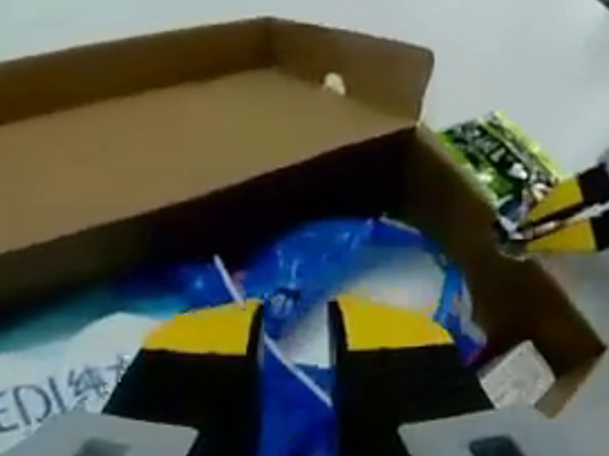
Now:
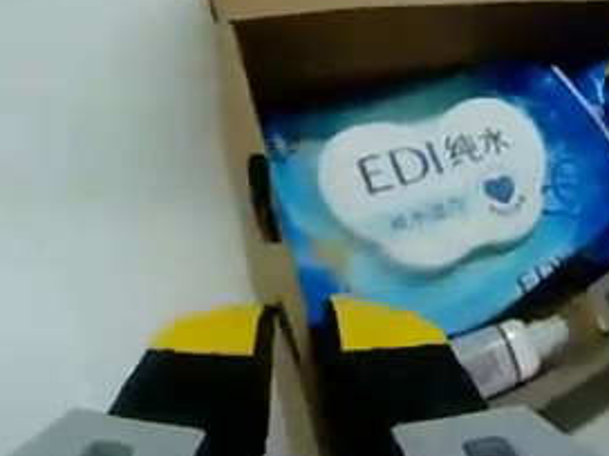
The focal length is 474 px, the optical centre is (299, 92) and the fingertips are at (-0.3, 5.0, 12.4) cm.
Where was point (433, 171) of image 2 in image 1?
[56, 409]
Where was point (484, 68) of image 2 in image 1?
[137, 271]
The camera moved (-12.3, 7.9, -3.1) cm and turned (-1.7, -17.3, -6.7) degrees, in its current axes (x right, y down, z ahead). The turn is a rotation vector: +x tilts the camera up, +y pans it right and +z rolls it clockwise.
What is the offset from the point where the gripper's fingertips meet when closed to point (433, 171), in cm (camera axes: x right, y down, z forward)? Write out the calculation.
Match in image 1: (56, 409)
Lens distortion: too large to triangulate
Estimated depth ≈ 19.7 cm
Right of the camera ≈ 5.8 cm
Down from the camera ≈ 3.4 cm
From the fingertips = (right, down, depth) - fingertips = (5.8, 3.4, 19.7) - (-0.3, 5.0, 12.4) = (6.1, -1.6, 7.3) cm
Between the fingers? no
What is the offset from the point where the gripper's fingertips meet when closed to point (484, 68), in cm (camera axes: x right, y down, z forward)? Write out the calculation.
Match in image 1: (137, 271)
Lens distortion: too large to triangulate
Estimated depth ≈ 23.1 cm
Right of the camera ≈ 9.5 cm
Down from the camera ≈ -1.3 cm
From the fingertips = (right, down, depth) - fingertips = (9.5, -1.3, 23.1) - (-0.3, 5.0, 12.4) = (9.8, -6.3, 10.7) cm
Between the fingers? no
